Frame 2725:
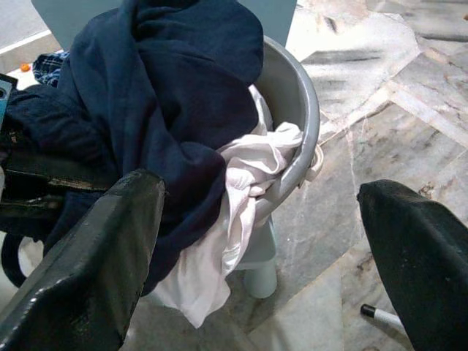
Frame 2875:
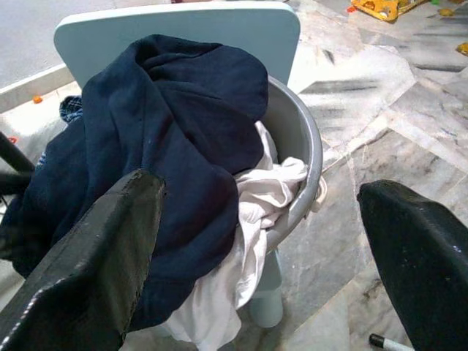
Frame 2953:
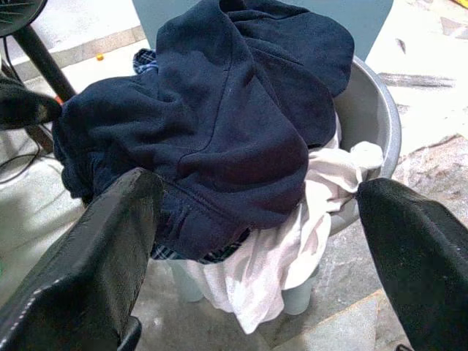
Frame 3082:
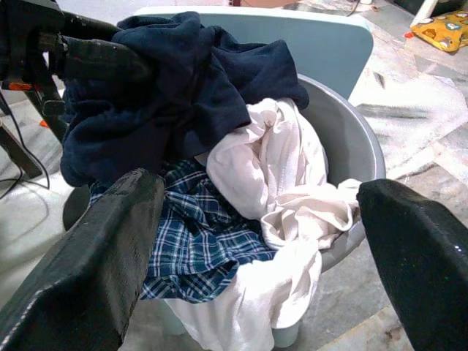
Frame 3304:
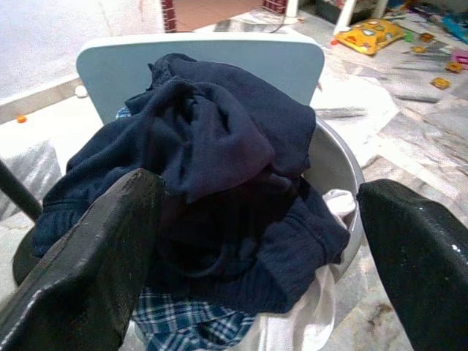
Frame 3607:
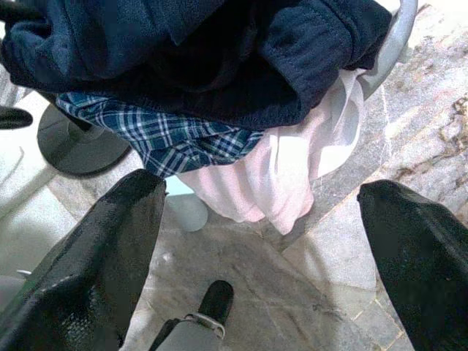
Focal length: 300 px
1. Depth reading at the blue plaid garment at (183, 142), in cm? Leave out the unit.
19.6
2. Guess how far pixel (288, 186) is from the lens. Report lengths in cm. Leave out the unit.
21.9
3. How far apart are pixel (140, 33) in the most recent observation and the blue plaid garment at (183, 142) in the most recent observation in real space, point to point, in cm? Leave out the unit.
8.0
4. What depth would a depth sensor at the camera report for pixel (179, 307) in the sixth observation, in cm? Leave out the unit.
70.6
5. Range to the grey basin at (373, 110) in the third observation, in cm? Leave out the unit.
34.4
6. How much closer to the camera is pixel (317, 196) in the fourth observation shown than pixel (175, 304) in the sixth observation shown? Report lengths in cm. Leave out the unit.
43.3
